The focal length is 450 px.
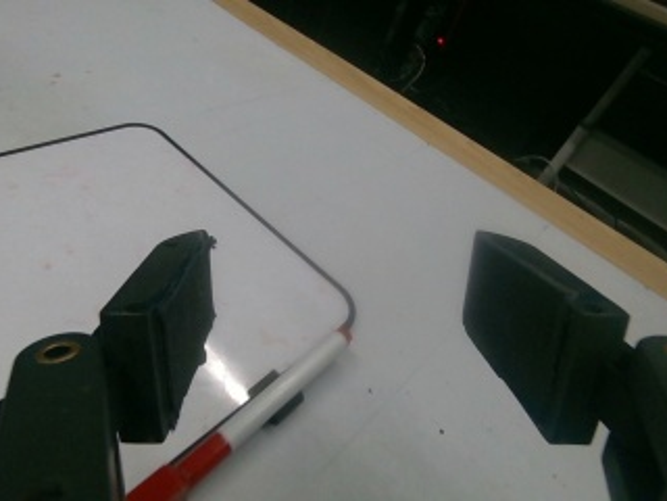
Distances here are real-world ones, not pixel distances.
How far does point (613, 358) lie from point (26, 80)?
1.227 ft

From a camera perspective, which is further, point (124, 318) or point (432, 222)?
point (432, 222)

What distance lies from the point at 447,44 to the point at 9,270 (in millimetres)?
1785

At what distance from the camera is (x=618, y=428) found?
0.070 metres

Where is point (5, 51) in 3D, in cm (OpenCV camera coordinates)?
(-24.7, -15.0, 32.2)

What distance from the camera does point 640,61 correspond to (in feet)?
4.355

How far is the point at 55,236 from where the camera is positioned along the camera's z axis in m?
0.216

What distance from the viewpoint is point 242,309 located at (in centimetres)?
22.1

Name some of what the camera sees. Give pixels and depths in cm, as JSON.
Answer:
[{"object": "marker", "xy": [261, 418], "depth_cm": 18.1}, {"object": "whiteboard", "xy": [73, 232], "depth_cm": 22.1}]

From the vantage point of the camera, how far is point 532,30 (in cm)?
149.5

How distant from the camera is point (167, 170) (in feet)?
0.913

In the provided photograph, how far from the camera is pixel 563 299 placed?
0.076 metres

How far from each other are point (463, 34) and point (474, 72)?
0.452 feet

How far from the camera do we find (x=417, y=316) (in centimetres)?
25.8

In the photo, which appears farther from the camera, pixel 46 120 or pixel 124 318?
pixel 46 120

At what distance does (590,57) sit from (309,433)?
1.593 meters

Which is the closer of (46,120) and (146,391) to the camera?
(146,391)

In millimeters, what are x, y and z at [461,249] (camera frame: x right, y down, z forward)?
(86, -1, 315)
